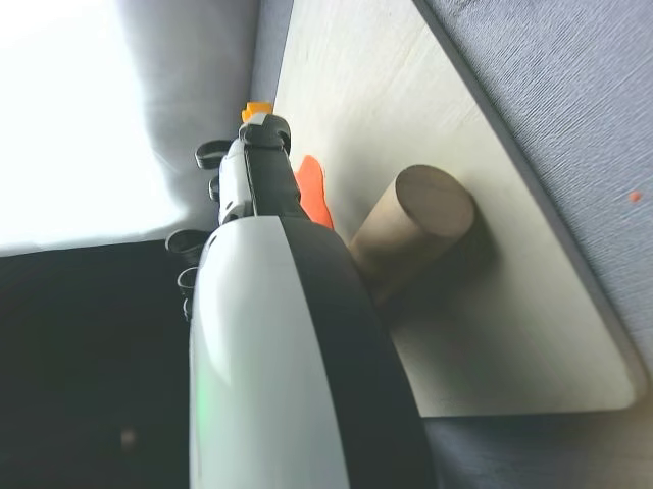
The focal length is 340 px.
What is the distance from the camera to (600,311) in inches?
2.52
